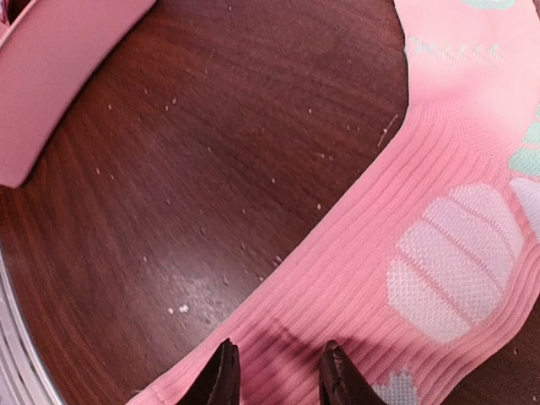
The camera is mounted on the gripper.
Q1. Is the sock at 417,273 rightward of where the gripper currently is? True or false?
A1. true

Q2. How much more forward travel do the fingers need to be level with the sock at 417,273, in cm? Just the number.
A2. 0.7

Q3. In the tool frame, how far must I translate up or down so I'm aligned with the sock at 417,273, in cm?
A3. up 3.0

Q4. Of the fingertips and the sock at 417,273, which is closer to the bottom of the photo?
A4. the fingertips

